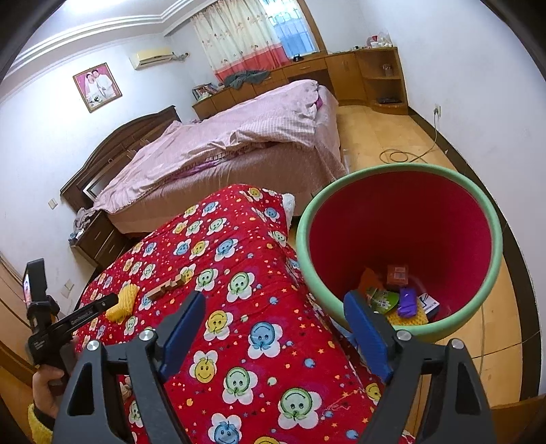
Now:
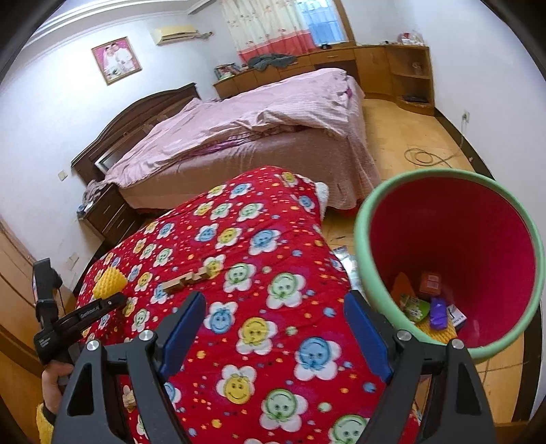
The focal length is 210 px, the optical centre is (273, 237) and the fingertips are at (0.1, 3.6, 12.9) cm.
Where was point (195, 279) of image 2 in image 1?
[172, 285]
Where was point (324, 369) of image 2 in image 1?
[270, 348]
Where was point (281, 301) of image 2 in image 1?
[236, 295]
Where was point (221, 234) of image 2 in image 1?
[194, 247]
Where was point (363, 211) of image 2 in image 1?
[305, 214]
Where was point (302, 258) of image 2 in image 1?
[254, 259]
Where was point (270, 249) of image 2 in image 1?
[230, 254]
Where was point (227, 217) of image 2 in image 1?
[199, 232]
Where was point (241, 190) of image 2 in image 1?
[210, 208]
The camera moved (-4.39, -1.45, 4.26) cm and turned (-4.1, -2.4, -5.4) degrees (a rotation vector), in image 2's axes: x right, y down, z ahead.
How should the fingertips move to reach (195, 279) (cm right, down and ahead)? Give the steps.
Same point in image 1: (172, 285)
Lens distortion: too large to triangulate
Estimated depth ≈ 24.4 cm
Right of the camera ≈ -9.7 cm
Down from the camera ≈ 5.2 cm
From the fingertips = (right, down, depth) - fingertips = (-9.7, 5.2, 24.4) - (0.1, 3.6, 12.9) = (-9.8, 1.6, 11.5) cm
Between the fingers? no
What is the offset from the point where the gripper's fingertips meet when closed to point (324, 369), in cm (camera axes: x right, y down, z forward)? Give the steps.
Same point in image 1: (270, 348)
Lens distortion: too large to triangulate
Estimated depth ≈ 13.6 cm
Right of the camera ≈ 3.9 cm
Down from the camera ≈ 10.2 cm
From the fingertips = (right, down, depth) - fingertips = (3.9, 10.2, 13.6) - (0.1, 3.6, 12.9) = (3.8, 6.6, 0.7) cm
Between the fingers? no
